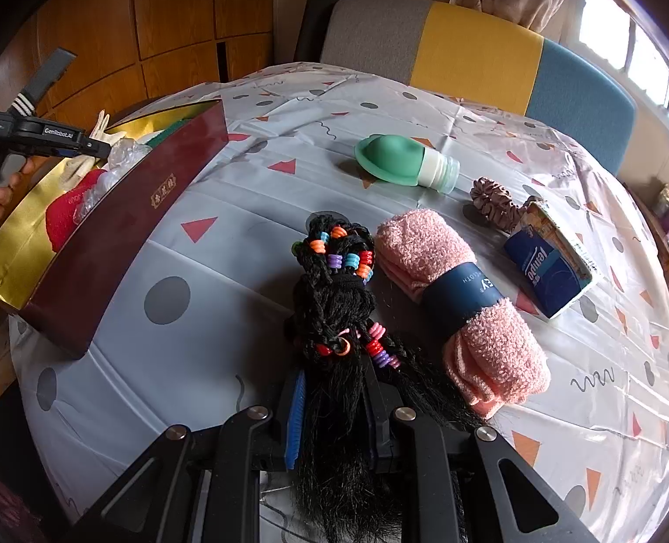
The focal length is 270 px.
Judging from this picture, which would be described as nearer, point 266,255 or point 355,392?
point 355,392

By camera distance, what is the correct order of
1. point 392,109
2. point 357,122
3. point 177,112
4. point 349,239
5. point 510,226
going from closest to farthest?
1. point 349,239
2. point 510,226
3. point 177,112
4. point 357,122
5. point 392,109

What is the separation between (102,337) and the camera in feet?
0.371

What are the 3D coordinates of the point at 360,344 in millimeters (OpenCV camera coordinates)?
(11, 30, 108)

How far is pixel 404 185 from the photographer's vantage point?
22.5 centimetres

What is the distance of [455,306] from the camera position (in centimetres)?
11.8

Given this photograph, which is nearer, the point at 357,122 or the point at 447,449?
the point at 447,449

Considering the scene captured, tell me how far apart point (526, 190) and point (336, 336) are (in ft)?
1.041

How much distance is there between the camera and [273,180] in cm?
21.3

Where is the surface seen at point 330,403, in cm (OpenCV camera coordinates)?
(-0.1, 4.8, 9.1)

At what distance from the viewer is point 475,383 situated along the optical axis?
10.2cm

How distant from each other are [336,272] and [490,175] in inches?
10.42

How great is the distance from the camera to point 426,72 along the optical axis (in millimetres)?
653

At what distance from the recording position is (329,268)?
12.2 cm

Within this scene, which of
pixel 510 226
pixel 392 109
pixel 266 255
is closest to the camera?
pixel 266 255

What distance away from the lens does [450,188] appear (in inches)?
8.41

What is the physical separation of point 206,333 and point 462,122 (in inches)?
21.19

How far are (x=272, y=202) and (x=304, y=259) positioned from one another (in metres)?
0.090

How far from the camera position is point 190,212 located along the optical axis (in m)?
0.183

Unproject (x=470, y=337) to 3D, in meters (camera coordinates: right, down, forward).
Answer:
(0.062, 0.029, 0.108)

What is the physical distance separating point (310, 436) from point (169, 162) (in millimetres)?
209

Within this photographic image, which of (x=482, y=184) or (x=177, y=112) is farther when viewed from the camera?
(x=177, y=112)

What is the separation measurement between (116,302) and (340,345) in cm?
14.4
